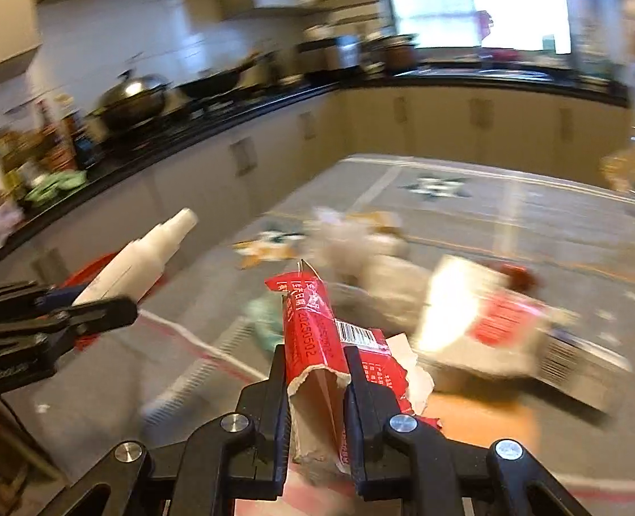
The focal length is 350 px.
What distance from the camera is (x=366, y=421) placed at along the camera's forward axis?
3.07 inches

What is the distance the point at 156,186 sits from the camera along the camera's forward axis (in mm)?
966

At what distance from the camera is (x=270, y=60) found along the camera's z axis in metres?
1.77

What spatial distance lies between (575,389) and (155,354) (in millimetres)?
354

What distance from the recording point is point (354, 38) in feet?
5.24

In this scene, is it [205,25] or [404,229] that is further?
[205,25]

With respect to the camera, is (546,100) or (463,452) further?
(546,100)

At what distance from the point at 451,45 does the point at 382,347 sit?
2260 mm

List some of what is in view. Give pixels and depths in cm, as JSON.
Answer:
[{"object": "torn red carton", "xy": [320, 342], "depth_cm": 10.5}, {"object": "bottle", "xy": [137, 259], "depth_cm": 18.9}, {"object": "red-and-white package", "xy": [488, 320], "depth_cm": 22.7}]

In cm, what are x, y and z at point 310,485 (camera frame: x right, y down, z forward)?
(-0.4, 14.1, 18.4)

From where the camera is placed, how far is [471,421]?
17.9 cm

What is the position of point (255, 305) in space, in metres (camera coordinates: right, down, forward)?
(-0.057, 0.044, 0.317)

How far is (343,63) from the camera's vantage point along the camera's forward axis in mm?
1593

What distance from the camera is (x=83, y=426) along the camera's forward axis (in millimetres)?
229

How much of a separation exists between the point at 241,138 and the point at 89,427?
1152mm

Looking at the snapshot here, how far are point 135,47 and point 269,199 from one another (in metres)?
0.98

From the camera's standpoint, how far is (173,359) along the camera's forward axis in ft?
0.95

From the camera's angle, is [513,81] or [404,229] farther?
[513,81]
